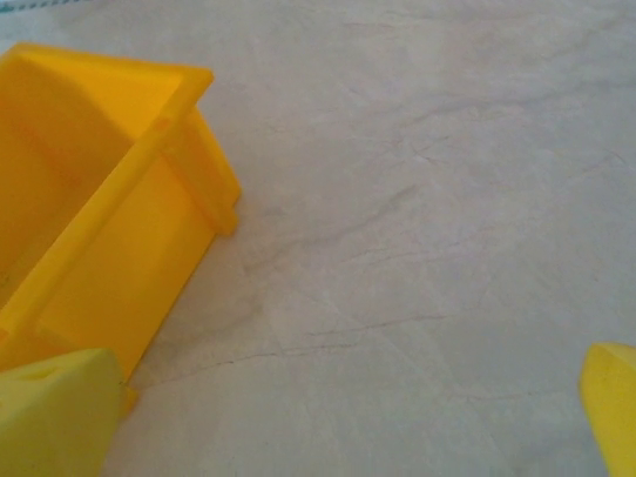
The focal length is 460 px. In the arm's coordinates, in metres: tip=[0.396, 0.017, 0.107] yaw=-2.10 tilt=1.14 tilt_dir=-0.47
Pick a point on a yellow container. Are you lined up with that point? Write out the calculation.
Yellow container: pixel (106, 189)
Where the gripper would land if lowered straight down: (384, 456)
Gap right in the image: about -0.088 m
Gap up in the image: about 0.073 m
Image right, in the arm's axes = (cos(yaw), sin(yaw)) = (cos(-2.10), sin(-2.10)) = (-0.505, -0.863)
Image up, in the arm's axes = (-sin(yaw), cos(yaw)) = (0.863, -0.505)
Move = gap right * image right + gap up * image up = -0.088 * (-0.505, -0.863) + 0.073 * (0.863, -0.505) = (0.107, 0.039) m
New position = tip + move = (0.396, 0.017) + (0.107, 0.039) = (0.503, 0.056) m
Length of the move = sqrt(0.107^2 + 0.039^2) = 0.114 m
Lined up (within 0.02 m)? 0.114 >= 0.02, so no
